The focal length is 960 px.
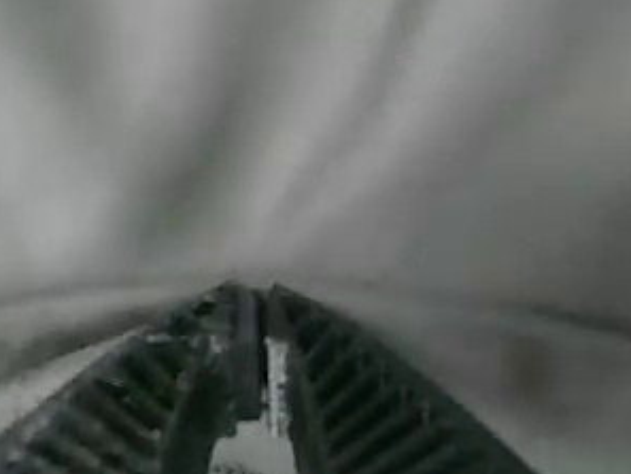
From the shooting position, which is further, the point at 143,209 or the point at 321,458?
the point at 143,209

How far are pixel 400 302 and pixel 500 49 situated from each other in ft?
0.120

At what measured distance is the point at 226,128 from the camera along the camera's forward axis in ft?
0.389

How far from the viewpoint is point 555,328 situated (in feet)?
0.425

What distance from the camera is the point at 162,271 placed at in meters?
0.129

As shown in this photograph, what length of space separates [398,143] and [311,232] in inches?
0.66

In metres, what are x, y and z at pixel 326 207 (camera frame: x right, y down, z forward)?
(0.001, -0.004, 0.122)

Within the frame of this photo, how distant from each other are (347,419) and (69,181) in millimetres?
47

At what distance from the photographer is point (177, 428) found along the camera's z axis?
0.350 ft

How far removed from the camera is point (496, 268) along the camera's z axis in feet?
0.412

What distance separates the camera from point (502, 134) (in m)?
0.116

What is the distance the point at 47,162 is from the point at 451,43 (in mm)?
52

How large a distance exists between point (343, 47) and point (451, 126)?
0.64 inches

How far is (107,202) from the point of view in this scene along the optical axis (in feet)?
0.407

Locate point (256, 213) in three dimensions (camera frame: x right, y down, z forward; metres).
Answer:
(-0.008, -0.003, 0.124)

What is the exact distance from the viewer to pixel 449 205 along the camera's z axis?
121mm

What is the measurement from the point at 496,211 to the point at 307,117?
27 mm

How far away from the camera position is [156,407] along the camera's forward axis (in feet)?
0.357

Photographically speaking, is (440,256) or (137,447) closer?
(137,447)

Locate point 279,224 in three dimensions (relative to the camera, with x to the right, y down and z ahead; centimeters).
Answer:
(-0.5, -0.2, 12.4)
